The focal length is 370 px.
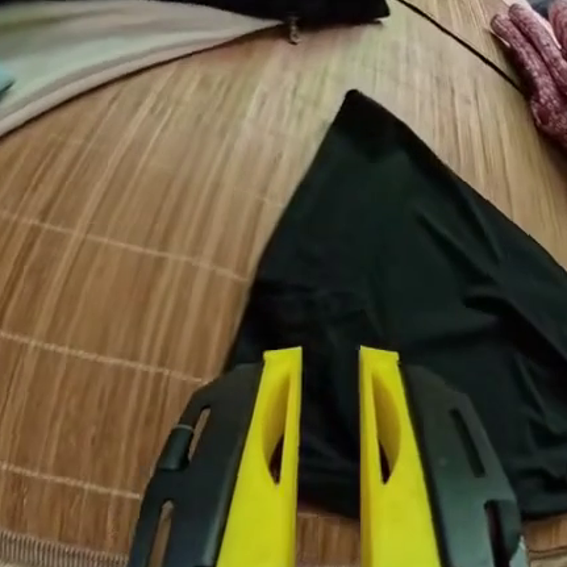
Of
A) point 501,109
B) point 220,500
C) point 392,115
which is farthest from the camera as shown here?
point 501,109

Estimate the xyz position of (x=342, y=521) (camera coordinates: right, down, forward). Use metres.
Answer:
(0.035, 0.148, 0.198)

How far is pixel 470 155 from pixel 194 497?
467 millimetres

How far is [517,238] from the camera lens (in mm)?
367

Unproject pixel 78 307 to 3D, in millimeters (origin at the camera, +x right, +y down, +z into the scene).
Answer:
(-120, 9, 201)

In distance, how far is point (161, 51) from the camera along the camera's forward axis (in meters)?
0.287

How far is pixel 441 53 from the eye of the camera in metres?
0.492

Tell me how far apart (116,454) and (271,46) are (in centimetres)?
38.8

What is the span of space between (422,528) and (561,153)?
2.496 feet

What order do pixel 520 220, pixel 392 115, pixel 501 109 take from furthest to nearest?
pixel 501 109 → pixel 520 220 → pixel 392 115

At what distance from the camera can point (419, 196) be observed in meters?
0.331

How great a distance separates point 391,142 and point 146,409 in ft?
1.005

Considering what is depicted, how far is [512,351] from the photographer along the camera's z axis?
302 millimetres

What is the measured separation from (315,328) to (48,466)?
18.2cm

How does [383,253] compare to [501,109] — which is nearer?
[383,253]

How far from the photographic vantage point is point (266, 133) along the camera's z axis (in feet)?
0.993

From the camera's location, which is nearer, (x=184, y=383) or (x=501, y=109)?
(x=184, y=383)

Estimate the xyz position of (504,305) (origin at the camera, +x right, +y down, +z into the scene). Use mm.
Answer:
(203, 14, 305)

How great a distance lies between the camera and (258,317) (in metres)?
0.233

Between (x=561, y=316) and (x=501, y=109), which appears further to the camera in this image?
(x=501, y=109)

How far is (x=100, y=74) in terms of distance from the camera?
10.18 inches

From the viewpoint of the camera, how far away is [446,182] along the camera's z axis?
0.346m

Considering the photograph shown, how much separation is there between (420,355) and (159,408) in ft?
0.623
